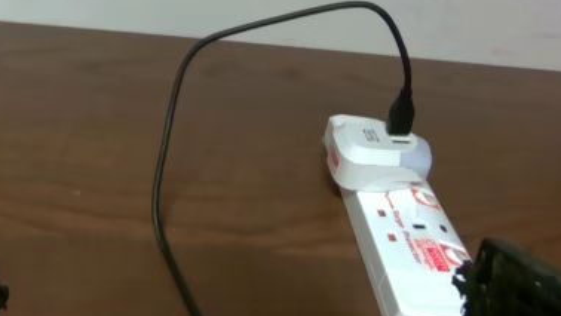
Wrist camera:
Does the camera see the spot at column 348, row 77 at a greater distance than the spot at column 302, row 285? Yes
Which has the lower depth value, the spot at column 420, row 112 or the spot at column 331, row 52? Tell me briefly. The spot at column 420, row 112 is closest.
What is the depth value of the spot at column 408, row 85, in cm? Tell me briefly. Depth: 35.9 cm.
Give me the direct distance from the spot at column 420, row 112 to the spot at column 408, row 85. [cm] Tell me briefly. About 18.4 cm, straight-line.
